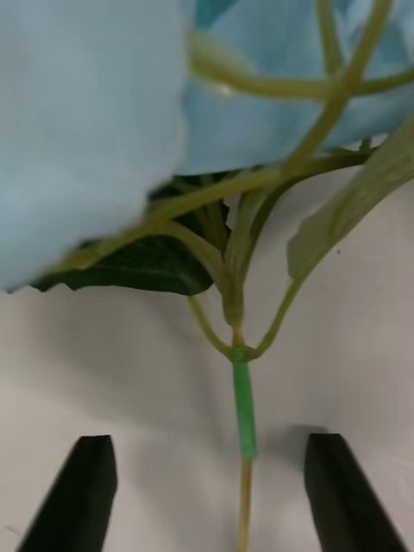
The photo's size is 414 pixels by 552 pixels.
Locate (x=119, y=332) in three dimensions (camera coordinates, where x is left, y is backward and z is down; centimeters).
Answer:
(2.8, -11.2, 1.8)

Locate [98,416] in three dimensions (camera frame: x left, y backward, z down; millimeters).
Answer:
(36, -118, 49)

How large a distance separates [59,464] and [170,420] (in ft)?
0.17

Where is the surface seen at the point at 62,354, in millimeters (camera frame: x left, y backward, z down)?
(49, -118, 27)

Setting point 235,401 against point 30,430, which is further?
point 30,430

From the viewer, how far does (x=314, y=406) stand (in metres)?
0.10

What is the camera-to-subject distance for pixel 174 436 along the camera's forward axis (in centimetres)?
11.3

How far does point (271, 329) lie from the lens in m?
0.10

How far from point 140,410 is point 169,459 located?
19 millimetres

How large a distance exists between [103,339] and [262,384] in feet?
0.18

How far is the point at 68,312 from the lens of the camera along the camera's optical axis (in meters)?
0.12

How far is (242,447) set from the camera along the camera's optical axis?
10.7 cm

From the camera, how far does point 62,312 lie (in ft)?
0.38

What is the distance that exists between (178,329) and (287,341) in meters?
0.03

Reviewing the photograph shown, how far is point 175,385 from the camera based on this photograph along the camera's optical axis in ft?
0.36

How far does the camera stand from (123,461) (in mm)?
118

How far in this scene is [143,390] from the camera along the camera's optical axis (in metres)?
0.11

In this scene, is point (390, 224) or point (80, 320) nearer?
point (390, 224)

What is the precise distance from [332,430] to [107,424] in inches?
2.93

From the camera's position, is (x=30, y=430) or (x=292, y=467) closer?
(x=292, y=467)
